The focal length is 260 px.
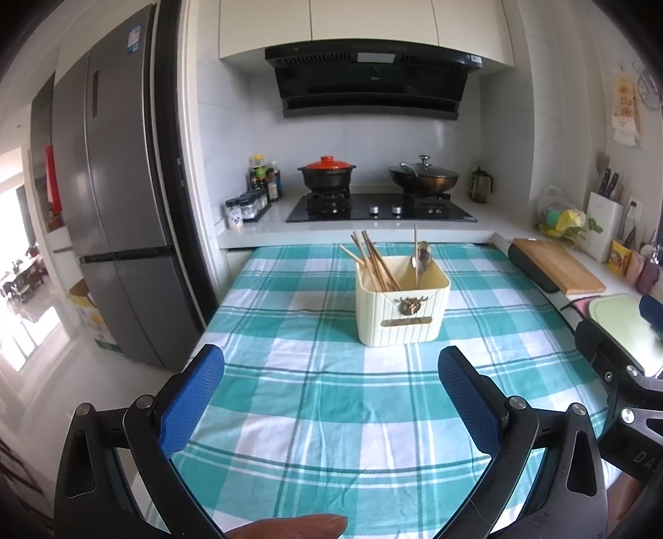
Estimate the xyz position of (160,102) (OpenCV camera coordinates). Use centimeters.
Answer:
(-55.2, -56.4, 55.8)

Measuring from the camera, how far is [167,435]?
58mm

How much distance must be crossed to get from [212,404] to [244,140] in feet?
3.795

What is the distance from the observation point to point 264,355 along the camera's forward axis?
0.461m

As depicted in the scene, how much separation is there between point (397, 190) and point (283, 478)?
135.5cm

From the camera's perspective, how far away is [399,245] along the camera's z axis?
2.745ft

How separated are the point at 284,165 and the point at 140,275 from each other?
3.007 ft

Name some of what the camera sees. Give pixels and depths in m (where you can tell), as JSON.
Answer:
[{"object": "teal checked tablecloth", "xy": [332, 398], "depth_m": 0.375}, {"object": "grey fridge", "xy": [112, 207]}, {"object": "metal spoon", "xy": [422, 255], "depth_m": 0.496}, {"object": "cream ribbed utensil box", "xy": [402, 309], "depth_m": 0.420}]

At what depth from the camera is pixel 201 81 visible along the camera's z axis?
24.30 inches

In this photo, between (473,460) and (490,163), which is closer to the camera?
(473,460)

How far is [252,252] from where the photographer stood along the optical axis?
0.911m

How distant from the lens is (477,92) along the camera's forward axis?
3.207 ft

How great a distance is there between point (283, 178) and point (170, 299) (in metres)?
0.851

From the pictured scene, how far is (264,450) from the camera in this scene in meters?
0.294

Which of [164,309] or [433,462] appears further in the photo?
[164,309]

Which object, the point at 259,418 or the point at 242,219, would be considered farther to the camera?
the point at 242,219

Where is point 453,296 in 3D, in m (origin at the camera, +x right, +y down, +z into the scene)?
(0.310, 0.054, 0.588)

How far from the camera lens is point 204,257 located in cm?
84.5
